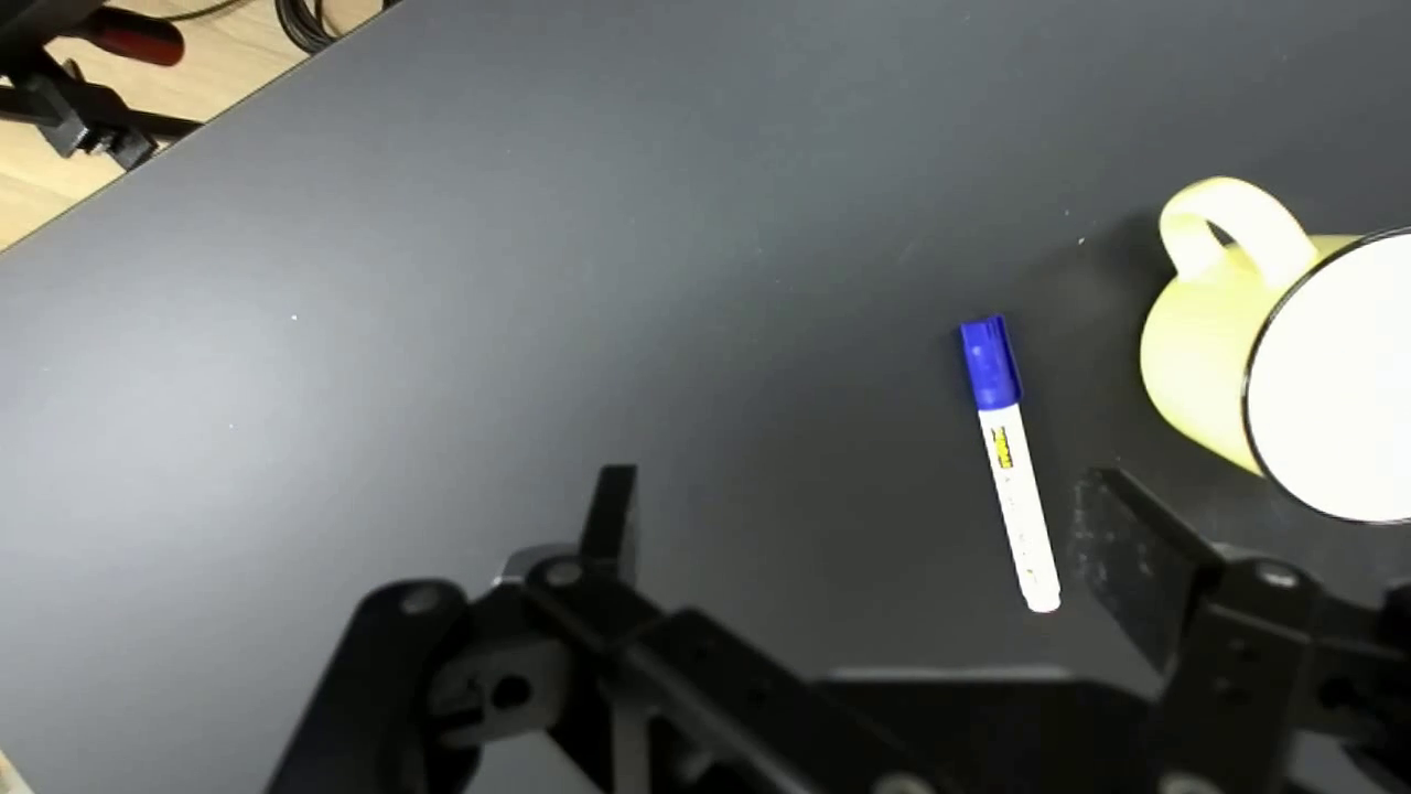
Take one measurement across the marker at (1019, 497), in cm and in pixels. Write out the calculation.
True span ≈ 13.2 cm
Edges: (979, 321), (1045, 612)
Span in pixels = √((1045 − 979)² + (612 − 321)²) = 298 px
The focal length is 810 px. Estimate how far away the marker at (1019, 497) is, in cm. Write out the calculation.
Distance = focal length × true span ÷ span in pixels = 810 × 13.2 ÷ 298 = 35.9 cm
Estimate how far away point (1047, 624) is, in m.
0.367
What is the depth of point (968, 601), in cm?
36.7
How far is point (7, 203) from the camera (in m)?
1.111
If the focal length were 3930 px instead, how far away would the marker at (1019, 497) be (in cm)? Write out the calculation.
Distance = focal length × true span ÷ span in pixels = 3930 × 13.2 ÷ 298 = 174.1 cm
